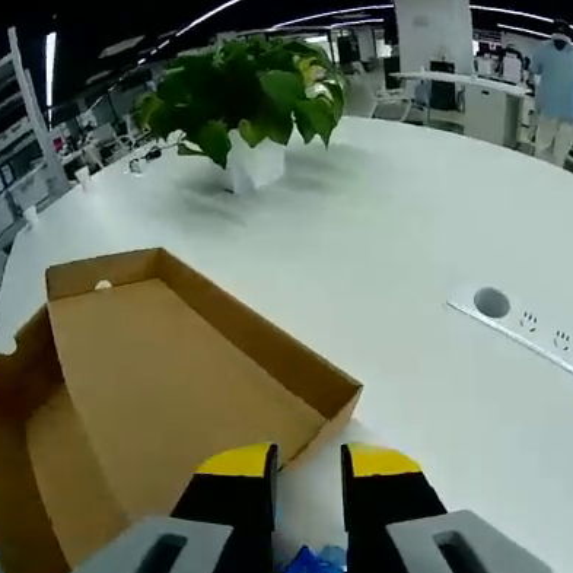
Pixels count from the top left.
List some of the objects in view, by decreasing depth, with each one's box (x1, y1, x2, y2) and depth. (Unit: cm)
1. white office chair: [370, 89, 414, 122], 220.5 cm
2. green potted plant: [134, 36, 346, 192], 37.5 cm

